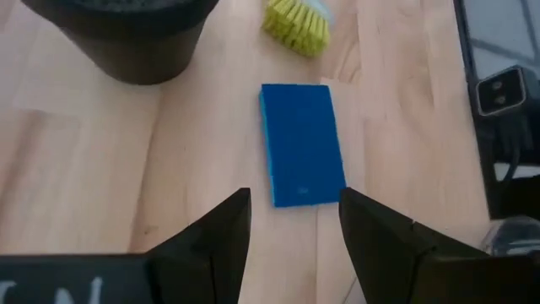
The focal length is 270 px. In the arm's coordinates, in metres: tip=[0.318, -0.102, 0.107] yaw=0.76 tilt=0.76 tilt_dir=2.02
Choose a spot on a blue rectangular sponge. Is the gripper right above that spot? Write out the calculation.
Blue rectangular sponge: at (299, 119)
Spot straight below the gripper: (246, 229)
Gap right in the picture ≈ 0.039 m
Gap up in the picture ≈ 0.090 m
Picture right, in the arm's axes = (cos(yaw), sin(yaw)) = (cos(0.76), sin(0.76)) = (0.725, 0.689)
Picture up, in the arm's axes = (-sin(yaw), cos(yaw)) = (-0.689, 0.725)
Move = gap right × picture right + gap up × picture up = 0.039 × (0.725, 0.689) + 0.090 × (-0.689, 0.725) = (-0.034, 0.092) m
Goal = tip + move = (0.318, -0.102) + (-0.034, 0.092) = (0.284, -0.010) m
Distance to move = √((-0.034)² + 0.092²) = 0.098 m
Lined up (within 0.02 m)? 0.098 ≥ 0.02, so no
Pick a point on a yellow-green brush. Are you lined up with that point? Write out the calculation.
Yellow-green brush: at (297, 18)
Spot straight below the gripper: (246, 229)
Gap right in the picture ≈ 0.030 m
Gap up in the picture ≈ 0.177 m
Picture right, in the arm's axes = (cos(yaw), sin(yaw)) = (cos(0.76), sin(0.76)) = (0.725, 0.689)
Picture up, in the arm's axes = (-sin(yaw), cos(yaw)) = (-0.689, 0.725)
Move = gap right × picture right + gap up × picture up = 0.030 × (0.725, 0.689) + 0.177 × (-0.689, 0.725) = (-0.100, 0.149) m
Goal = tip + move = (0.318, -0.102) + (-0.100, 0.149) = (0.218, 0.047) m
Distance to move = √((-0.100)² + 0.149²) = 0.179 m
Lined up (within 0.02 m)? 0.179 ≥ 0.02, so no
